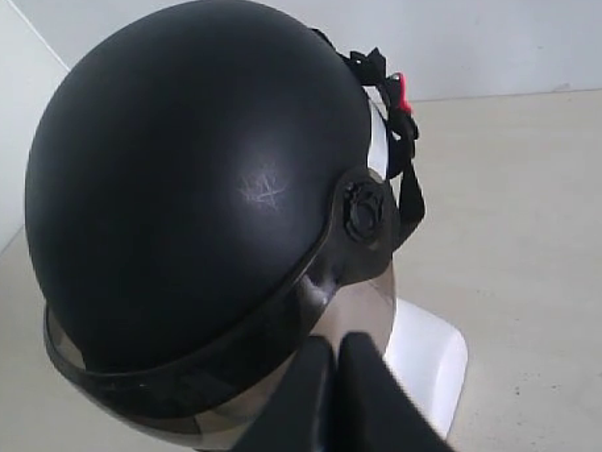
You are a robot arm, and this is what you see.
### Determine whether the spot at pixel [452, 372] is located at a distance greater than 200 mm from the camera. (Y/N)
Y

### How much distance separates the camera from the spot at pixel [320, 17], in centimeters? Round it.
82 cm from the camera.

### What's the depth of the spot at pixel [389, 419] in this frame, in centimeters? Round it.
Somewhere near 9 cm.

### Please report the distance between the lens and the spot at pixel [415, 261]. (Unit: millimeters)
Looks like 699 mm.

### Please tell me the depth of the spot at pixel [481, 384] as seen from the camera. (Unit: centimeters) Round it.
The spot at pixel [481, 384] sits about 57 cm away.

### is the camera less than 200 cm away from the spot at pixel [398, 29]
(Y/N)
Y

